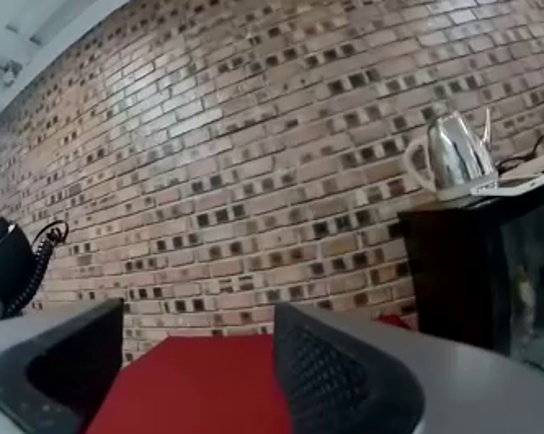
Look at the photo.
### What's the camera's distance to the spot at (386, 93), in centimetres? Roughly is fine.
74 centimetres

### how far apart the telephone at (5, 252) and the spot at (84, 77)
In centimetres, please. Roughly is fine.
137 centimetres

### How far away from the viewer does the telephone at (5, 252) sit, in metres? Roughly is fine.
0.13 metres

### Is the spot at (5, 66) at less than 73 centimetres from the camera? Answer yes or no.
no

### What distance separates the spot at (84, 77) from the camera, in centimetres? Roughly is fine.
93 centimetres

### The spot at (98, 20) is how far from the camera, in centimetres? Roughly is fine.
92 centimetres

